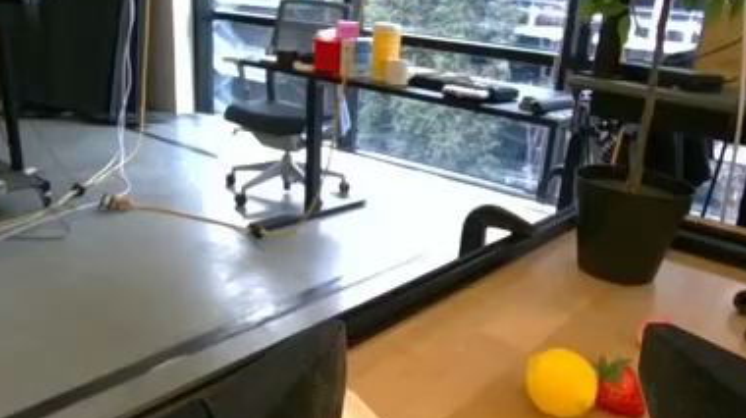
[request] The lemon would vanish from the frame earliest under a pan in which direction, right or left?
[reply] left
[request] If you were aiming the camera, would you swing it left or right to put the lemon dead centre?
[reply] right
